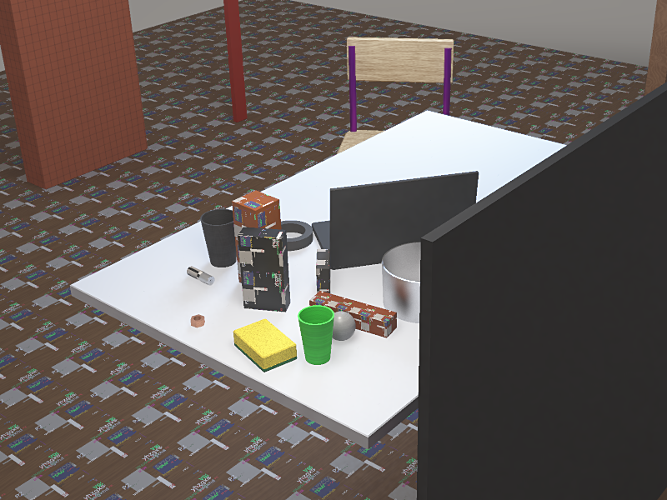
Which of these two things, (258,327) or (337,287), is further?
(337,287)

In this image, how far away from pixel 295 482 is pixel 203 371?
25.84 inches

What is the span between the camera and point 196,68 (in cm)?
629.8

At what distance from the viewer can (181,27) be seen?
7.201m

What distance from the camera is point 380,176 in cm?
254.2

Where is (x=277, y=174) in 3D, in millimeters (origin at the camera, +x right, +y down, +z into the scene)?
(-278, -372, 4761)

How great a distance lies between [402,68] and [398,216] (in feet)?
6.194

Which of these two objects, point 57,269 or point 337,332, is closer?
point 337,332

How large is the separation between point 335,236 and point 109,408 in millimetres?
1422

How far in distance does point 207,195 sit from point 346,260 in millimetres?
2564

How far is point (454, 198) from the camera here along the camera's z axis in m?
2.069

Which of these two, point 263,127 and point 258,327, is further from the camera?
point 263,127

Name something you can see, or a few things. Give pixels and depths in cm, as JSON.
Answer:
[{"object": "cup", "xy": [219, 237], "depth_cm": 208.7}, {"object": "box", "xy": [360, 313], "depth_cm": 187.9}]

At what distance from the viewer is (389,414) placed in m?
1.661

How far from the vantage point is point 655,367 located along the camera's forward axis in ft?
7.628

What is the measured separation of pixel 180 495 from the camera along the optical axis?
9.110ft

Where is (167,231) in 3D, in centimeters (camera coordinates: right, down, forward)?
(-73.3, -8.3, 425.3)

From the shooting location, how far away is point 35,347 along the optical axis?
3.470 metres
